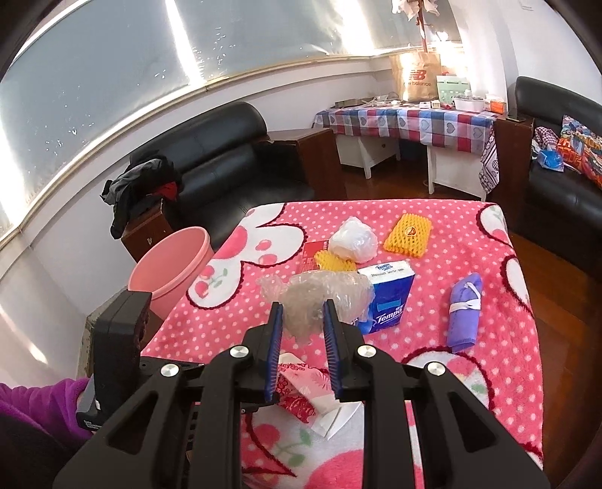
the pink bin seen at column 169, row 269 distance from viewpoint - 537 mm
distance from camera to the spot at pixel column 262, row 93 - 1317 mm
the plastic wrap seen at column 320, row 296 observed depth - 129 mm
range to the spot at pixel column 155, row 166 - 755 mm
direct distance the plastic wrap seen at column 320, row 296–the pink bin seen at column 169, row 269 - 544 mm
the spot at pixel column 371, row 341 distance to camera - 230 mm
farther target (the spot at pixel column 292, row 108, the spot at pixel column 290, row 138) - the spot at pixel column 292, row 108
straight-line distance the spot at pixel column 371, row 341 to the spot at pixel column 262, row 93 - 1630 mm
